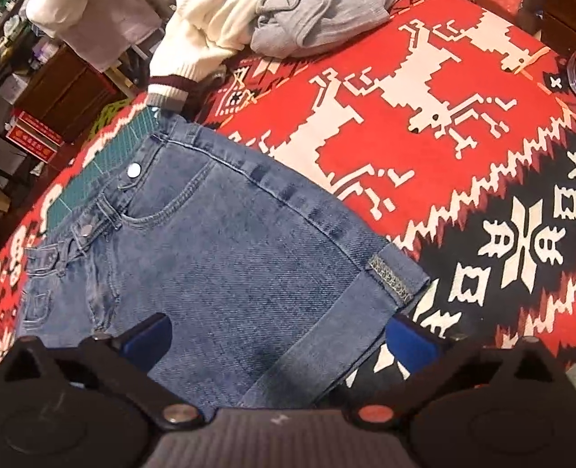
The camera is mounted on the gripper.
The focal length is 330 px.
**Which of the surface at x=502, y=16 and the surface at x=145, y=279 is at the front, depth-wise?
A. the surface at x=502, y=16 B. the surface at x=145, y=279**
B

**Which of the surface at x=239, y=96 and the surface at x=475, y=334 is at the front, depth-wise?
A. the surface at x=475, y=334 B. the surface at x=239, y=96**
A

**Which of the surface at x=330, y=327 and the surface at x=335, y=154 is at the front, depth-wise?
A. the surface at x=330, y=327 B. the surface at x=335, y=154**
A

